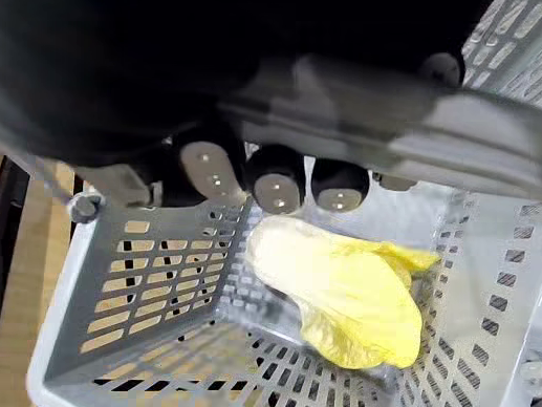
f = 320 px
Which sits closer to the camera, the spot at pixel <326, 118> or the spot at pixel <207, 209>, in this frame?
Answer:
The spot at pixel <326, 118> and the spot at pixel <207, 209> differ in depth, and the closer of them is the spot at pixel <326, 118>.
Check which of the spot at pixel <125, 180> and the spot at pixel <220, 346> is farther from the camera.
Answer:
Depth comparison of the spot at pixel <125, 180> and the spot at pixel <220, 346>: the farther is the spot at pixel <220, 346>.
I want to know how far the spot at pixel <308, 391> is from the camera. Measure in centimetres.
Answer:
As far as I can tell, the spot at pixel <308, 391> is 24.9 centimetres from the camera.
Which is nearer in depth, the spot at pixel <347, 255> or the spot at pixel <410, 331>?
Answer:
Between the spot at pixel <347, 255> and the spot at pixel <410, 331>, the one closer to the camera is the spot at pixel <410, 331>.
